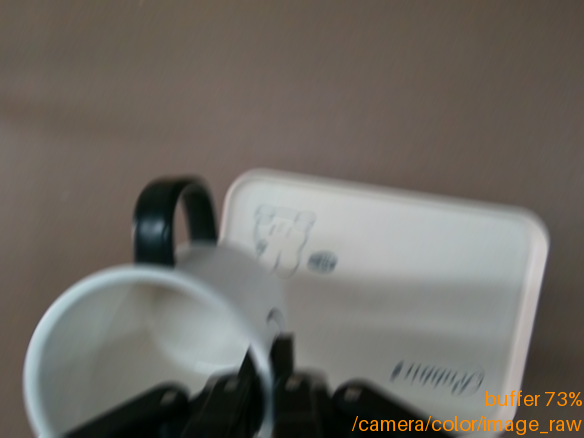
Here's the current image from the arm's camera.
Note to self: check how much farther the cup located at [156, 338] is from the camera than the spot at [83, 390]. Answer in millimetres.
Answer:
Roughly 41 mm farther from the camera.
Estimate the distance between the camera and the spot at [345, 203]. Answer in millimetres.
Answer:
349 mm.
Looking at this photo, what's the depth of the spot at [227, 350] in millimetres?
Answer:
I'd estimate 209 mm.
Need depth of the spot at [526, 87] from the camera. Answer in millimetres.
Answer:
Depth: 327 mm.
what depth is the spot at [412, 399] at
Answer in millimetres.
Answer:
I'd estimate 351 mm.
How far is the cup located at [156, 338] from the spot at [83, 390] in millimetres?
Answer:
Best guess: 46 mm.
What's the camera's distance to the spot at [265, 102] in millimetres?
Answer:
About 354 mm.
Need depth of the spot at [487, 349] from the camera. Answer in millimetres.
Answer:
Maybe 341 mm.
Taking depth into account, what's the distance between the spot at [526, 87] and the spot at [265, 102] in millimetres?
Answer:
roughly 247 mm
